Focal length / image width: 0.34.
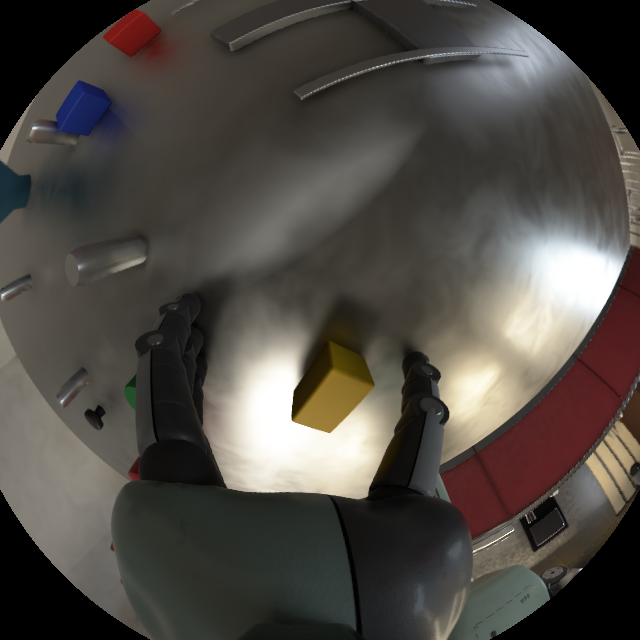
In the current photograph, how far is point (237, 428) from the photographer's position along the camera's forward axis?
0.171m

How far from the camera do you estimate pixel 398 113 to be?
7.9cm

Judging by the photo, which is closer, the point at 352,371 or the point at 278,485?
the point at 352,371

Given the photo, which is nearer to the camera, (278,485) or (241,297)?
(241,297)

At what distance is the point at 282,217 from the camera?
0.104 meters

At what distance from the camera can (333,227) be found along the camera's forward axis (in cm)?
10.8

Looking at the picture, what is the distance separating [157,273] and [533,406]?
2718 mm

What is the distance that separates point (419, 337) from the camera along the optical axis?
5.44 inches

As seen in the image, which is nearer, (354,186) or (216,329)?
(354,186)

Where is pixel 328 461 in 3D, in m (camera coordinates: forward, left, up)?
(0.198, -0.009, -0.150)

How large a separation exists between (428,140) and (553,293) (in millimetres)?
195

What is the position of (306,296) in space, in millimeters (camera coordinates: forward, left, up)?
(123, 8, 13)

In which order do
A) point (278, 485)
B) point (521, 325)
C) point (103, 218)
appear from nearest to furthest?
point (103, 218) → point (521, 325) → point (278, 485)

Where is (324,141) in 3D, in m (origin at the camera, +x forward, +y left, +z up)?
(0.087, -0.002, 0.093)

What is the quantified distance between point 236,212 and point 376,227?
7.6 cm

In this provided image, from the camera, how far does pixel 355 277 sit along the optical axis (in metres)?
0.120

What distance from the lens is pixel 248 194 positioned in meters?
0.098

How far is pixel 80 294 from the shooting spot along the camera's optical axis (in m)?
0.109

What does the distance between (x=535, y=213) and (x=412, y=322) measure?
0.486 feet

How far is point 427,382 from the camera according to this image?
103 millimetres

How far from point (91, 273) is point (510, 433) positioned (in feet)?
8.621

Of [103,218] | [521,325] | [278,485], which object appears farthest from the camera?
[278,485]

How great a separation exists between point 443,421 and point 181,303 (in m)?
0.138
